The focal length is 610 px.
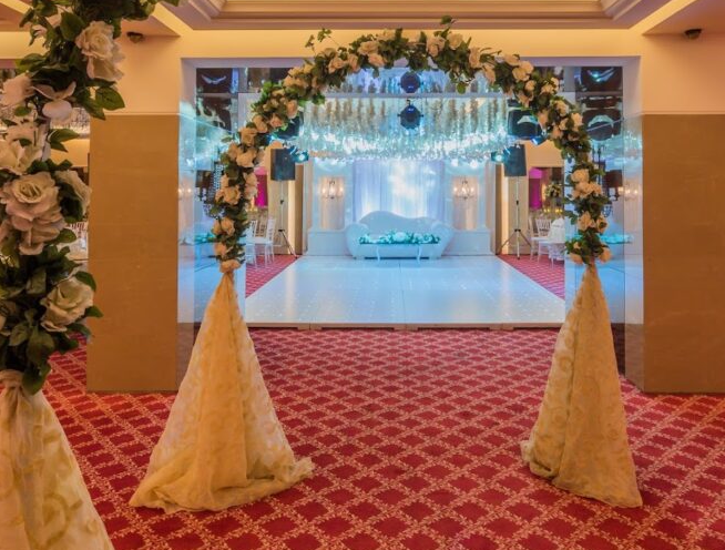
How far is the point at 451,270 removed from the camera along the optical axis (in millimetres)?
13938

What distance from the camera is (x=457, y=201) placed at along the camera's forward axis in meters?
17.7

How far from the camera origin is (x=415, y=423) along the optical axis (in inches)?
181

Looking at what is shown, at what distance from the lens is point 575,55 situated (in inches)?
199

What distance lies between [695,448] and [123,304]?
4749 mm

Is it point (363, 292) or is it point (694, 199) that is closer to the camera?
point (694, 199)

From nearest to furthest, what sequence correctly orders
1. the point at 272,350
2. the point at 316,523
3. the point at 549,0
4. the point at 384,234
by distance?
the point at 316,523 → the point at 549,0 → the point at 272,350 → the point at 384,234

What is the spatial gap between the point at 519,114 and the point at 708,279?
2271 millimetres

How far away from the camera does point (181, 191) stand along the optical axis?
18.4 feet

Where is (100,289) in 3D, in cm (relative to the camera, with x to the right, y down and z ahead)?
(-223, 12, 561)

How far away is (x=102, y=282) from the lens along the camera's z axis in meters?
5.66

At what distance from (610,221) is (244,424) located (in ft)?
12.9

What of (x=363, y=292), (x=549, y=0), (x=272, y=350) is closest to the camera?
(x=549, y=0)

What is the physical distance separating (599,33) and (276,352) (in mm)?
4611

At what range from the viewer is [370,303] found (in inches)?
380

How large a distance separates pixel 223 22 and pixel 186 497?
3736mm

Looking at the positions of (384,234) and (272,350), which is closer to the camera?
(272,350)

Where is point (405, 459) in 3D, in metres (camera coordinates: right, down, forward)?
(0.29, 1.18, 3.96)

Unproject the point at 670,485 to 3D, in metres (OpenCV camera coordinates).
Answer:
(1.81, 1.24, 3.44)

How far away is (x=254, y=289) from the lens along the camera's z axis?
36.6ft

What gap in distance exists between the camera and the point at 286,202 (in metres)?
18.2

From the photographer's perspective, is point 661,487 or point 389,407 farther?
point 389,407

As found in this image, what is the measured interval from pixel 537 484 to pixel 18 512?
2.72m
